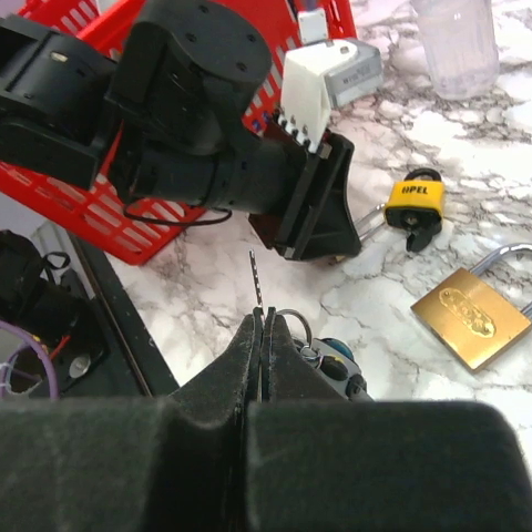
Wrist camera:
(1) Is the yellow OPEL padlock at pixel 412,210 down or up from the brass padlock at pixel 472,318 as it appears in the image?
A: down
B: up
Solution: B
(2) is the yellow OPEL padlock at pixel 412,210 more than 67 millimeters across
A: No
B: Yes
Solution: A
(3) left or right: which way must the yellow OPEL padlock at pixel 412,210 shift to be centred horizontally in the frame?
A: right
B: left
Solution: B
